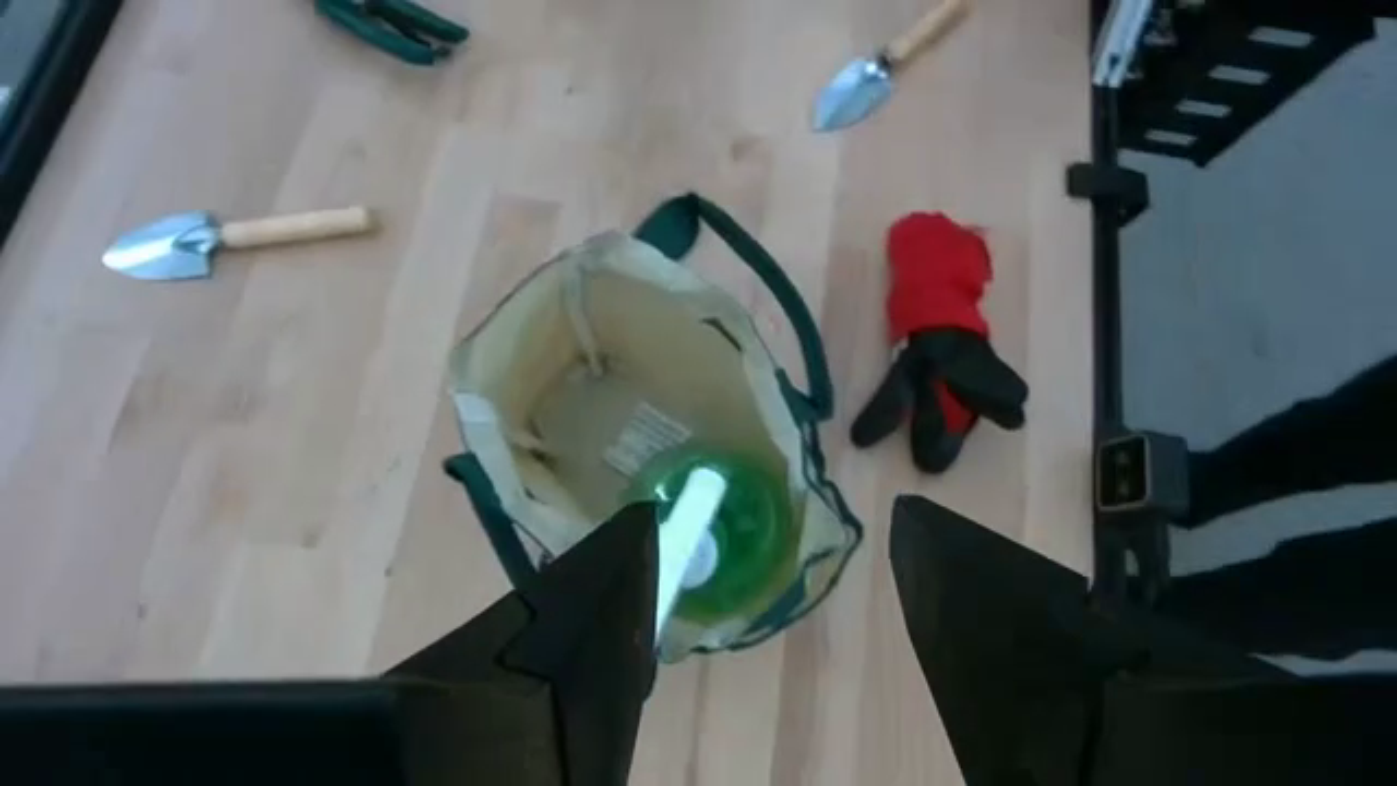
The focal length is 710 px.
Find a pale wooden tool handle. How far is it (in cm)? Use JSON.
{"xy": [321, 225], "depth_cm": 46.2}
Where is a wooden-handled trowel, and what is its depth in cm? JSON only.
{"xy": [166, 249], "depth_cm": 45.6}
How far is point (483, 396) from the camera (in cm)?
31.1
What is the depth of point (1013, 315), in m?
0.48
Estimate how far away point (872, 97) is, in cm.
52.5
